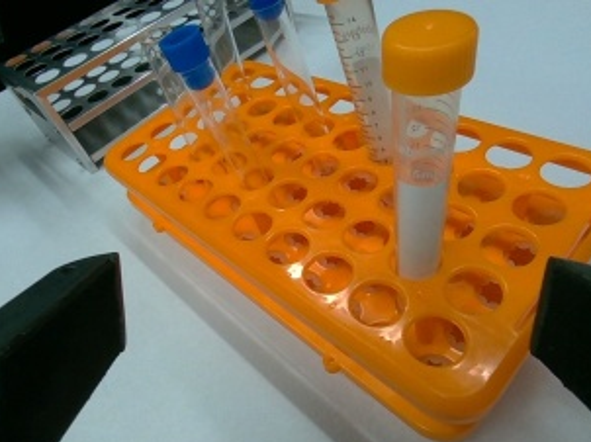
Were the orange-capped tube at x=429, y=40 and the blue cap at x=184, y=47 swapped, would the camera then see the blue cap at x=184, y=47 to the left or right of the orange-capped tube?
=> right
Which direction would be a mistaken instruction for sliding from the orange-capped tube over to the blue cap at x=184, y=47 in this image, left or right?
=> right
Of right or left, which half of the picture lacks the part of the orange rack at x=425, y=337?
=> left
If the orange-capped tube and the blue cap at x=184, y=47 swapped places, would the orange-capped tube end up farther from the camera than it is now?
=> yes
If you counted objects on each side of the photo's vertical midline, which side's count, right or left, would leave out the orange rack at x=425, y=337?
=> left
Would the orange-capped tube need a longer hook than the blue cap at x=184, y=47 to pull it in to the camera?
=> no
